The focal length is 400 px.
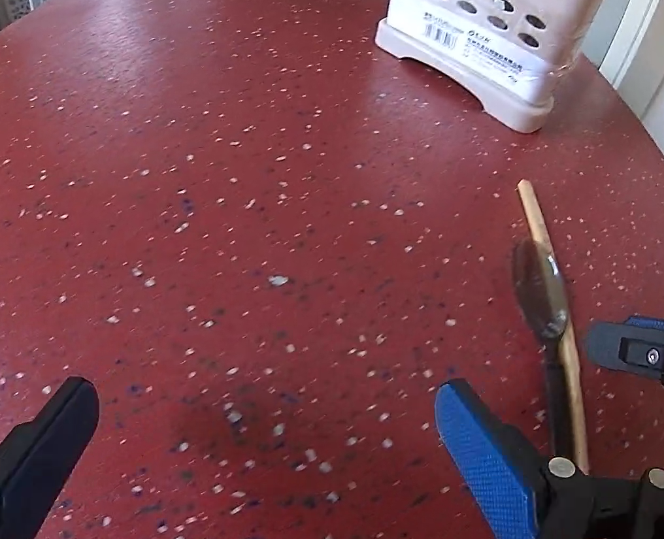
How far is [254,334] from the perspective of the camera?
0.141 metres

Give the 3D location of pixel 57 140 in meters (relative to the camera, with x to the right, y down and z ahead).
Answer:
(-0.150, -0.073, 0.179)

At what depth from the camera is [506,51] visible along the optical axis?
227 millimetres

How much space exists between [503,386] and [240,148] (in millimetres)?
164

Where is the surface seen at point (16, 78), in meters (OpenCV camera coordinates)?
(-0.235, -0.150, 0.212)

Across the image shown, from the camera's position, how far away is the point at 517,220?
0.204 m

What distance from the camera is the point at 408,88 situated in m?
0.262

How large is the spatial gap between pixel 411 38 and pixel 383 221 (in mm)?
187

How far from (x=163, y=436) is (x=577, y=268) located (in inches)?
8.35

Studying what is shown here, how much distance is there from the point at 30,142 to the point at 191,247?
0.132 meters

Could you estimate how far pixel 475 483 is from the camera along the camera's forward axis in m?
0.083

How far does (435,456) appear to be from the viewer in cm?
12.8

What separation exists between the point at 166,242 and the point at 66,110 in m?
0.133

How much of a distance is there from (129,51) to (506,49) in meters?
0.272

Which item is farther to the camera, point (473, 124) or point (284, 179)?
point (473, 124)

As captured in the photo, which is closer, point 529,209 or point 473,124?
point 529,209

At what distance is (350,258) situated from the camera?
0.168 m

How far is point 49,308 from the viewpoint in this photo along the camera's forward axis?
0.420 feet

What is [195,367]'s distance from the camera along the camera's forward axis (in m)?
0.130

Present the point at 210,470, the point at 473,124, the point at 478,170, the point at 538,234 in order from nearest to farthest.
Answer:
the point at 210,470 → the point at 538,234 → the point at 478,170 → the point at 473,124

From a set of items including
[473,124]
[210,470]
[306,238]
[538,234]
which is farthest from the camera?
[473,124]

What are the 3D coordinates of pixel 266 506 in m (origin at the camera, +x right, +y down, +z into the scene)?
(-0.018, 0.073, 0.109)

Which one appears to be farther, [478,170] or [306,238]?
[478,170]
